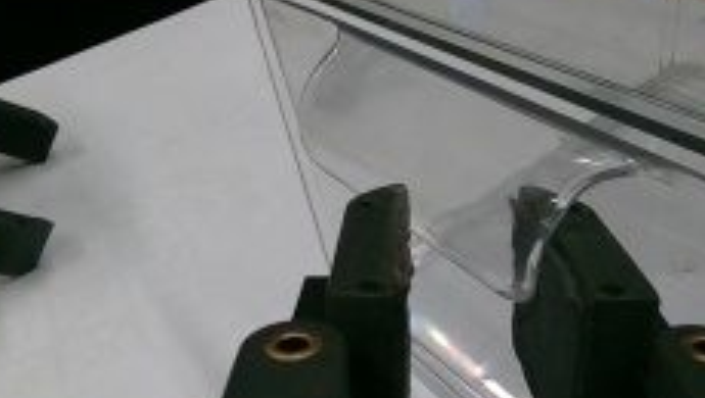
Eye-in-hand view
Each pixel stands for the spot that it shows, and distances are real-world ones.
the spot at <255, 387> ↔ the spot at <90, 335> distance - 19.2 centimeters
depth at the spot at <255, 387> - 6.5 centimeters
farther object (the spot at <559, 108> | the spot at <268, 200>) - the spot at <268, 200>
